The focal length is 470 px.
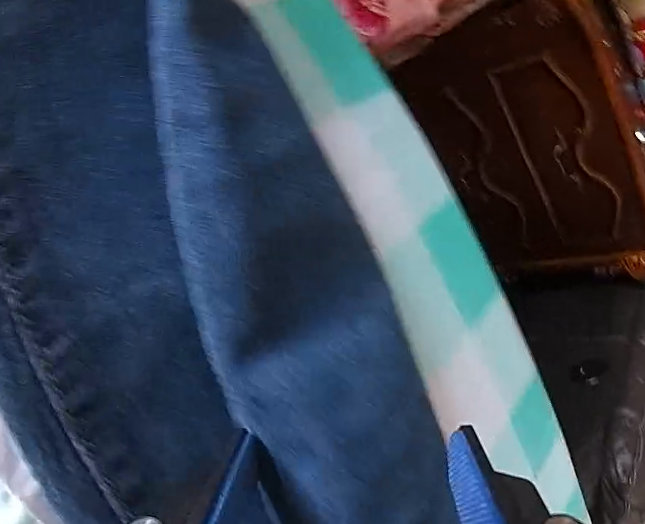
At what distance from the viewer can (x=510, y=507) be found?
74mm

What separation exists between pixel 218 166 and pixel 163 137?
0.059ft

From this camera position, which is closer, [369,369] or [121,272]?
[121,272]

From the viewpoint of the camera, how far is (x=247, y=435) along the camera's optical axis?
109 mm

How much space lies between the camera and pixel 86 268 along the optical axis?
0.10 meters

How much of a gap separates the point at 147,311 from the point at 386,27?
14.88 inches

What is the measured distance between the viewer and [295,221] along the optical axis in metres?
0.13

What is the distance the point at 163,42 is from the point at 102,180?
43 millimetres

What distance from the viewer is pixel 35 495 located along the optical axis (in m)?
0.08

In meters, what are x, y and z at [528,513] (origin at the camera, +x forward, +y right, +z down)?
(0.072, 0.038, 0.046)

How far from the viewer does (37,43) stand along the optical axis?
0.330 ft

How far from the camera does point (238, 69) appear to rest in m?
0.12

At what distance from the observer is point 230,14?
5.02 inches

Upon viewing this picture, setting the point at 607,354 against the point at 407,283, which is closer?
the point at 407,283

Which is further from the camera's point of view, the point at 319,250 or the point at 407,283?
the point at 407,283

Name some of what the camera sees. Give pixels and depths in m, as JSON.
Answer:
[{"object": "denim", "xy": [237, 219], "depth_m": 0.116}]

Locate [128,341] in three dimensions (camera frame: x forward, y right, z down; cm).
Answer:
(10.5, -4.7, 1.8)

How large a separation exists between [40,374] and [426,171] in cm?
15.5
